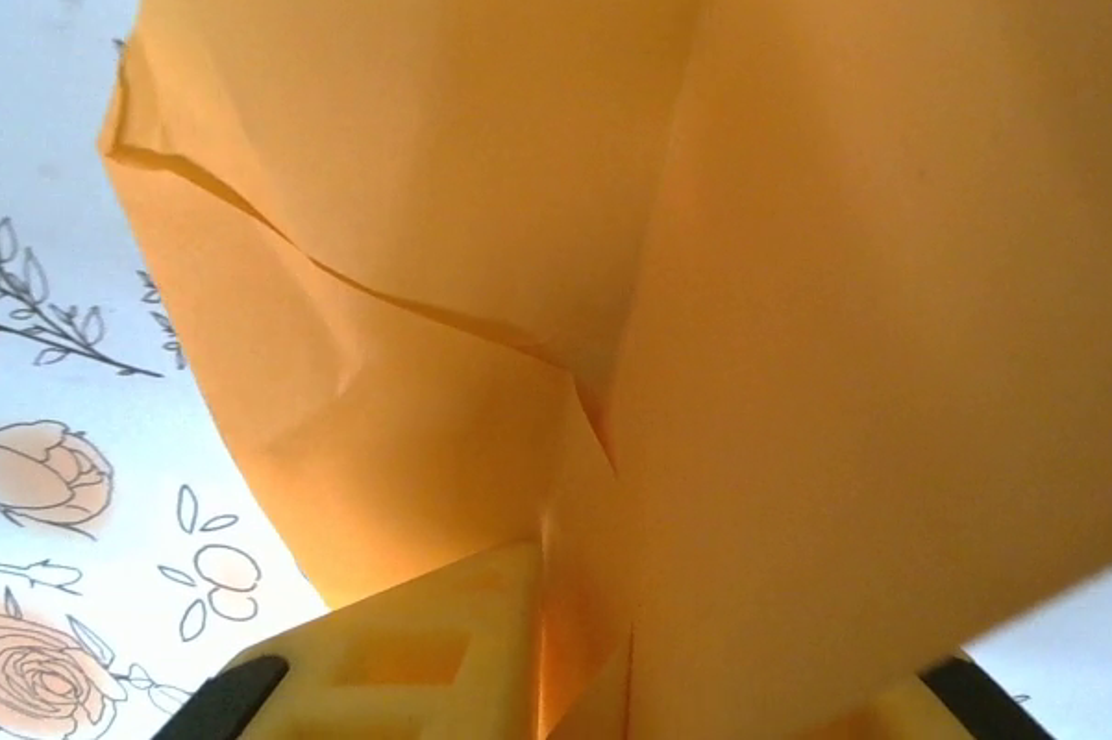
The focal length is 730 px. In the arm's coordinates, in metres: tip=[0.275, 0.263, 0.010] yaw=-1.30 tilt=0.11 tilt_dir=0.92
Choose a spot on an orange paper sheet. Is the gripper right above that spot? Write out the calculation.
Orange paper sheet: at (679, 221)
Where the gripper would land: (590, 570)
Offset right in the picture ≈ 0.010 m
Offset up in the picture ≈ 0.046 m
Picture right, in the arm's axes = (cos(yaw), sin(yaw)) = (cos(-1.30), sin(-1.30)) = (0.267, -0.964)
Picture up, in the arm's axes = (-sin(yaw), cos(yaw)) = (0.964, 0.267)
Move = offset right × picture right + offset up × picture up = 0.010 × (0.267, -0.964) + 0.046 × (0.964, 0.267) = (0.047, 0.003) m
New position = tip + move = (0.275, 0.263) + (0.047, 0.003) = (0.322, 0.266) m
Distance to move = √(0.047² + 0.003²) = 0.047 m
Lined up (within 0.02 m)? 0.047 ≥ 0.02, so no
